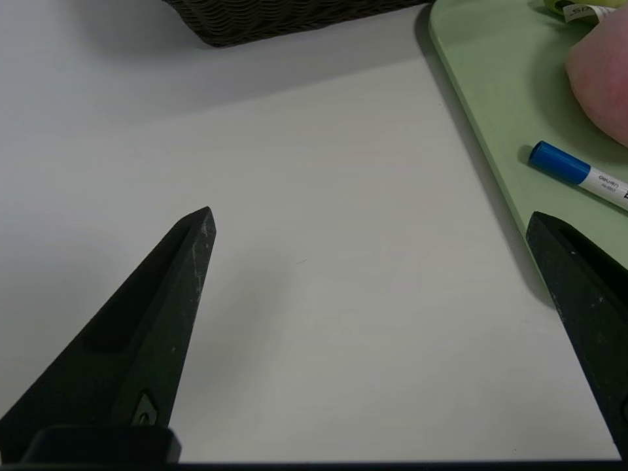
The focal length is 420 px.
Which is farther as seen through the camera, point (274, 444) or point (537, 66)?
point (537, 66)

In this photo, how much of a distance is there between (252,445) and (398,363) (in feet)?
0.324

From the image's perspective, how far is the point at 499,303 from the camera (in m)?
0.269

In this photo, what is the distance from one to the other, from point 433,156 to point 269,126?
0.395ft

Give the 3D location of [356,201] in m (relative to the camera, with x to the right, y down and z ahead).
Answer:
(0.030, -0.023, 0.290)

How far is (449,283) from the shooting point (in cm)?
27.3

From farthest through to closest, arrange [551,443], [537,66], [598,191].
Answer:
[537,66] > [598,191] > [551,443]

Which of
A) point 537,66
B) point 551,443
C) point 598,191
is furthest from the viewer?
point 537,66

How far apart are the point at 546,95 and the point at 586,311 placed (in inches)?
11.06

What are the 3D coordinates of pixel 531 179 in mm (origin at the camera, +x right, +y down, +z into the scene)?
(156, -40, 292)

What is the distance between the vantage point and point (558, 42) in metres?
0.327

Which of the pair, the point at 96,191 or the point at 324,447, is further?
the point at 96,191

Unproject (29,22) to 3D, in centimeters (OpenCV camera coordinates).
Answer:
(-21.7, -16.3, 33.3)

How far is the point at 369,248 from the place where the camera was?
0.280 meters

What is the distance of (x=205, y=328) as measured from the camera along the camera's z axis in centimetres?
26.5

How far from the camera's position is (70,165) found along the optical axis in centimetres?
29.8

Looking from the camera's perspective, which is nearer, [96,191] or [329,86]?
[96,191]

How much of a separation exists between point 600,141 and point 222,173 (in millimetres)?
279

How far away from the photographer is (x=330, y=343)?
0.262 metres

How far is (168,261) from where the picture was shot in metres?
0.098

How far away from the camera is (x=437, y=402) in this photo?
0.251 m

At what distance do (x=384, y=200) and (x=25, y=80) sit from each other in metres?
0.275

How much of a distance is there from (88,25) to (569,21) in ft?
1.241
